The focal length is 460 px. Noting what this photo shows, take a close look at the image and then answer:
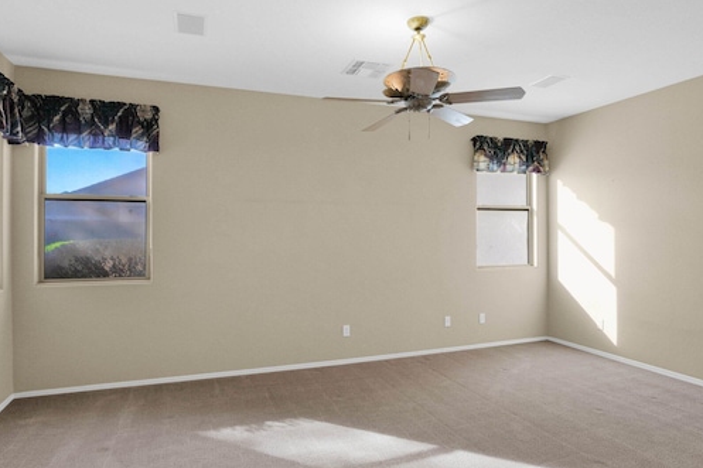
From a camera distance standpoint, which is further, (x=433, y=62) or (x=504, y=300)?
(x=504, y=300)

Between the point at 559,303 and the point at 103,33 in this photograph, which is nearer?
the point at 103,33

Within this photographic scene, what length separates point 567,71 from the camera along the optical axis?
13.4 ft

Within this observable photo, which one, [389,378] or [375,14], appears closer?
[375,14]

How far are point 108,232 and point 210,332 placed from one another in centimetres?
130

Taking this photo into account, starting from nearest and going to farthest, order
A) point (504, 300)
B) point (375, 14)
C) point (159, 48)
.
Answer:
1. point (375, 14)
2. point (159, 48)
3. point (504, 300)

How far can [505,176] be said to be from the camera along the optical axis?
580 cm

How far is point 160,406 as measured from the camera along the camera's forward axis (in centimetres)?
365

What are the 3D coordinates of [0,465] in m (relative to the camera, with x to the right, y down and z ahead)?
(-2.07, 1.37, 2.71)

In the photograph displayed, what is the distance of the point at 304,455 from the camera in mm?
2843

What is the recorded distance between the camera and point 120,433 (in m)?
3.16

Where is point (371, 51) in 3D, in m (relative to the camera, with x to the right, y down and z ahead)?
(0.16, -1.44, 3.66)

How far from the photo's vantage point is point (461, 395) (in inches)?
153

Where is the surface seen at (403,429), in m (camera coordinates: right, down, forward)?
(0.37, 1.38, 3.23)

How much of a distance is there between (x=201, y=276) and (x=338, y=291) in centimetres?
139

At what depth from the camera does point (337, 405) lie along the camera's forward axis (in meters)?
3.71

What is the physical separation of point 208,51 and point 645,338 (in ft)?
16.1

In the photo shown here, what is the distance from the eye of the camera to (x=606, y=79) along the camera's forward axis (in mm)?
4281

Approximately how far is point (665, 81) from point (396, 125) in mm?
2564

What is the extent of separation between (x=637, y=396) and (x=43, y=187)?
5383 mm

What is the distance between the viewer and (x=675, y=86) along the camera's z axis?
172 inches

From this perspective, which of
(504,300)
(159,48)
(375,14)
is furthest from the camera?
(504,300)

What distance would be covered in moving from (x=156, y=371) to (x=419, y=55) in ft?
11.8
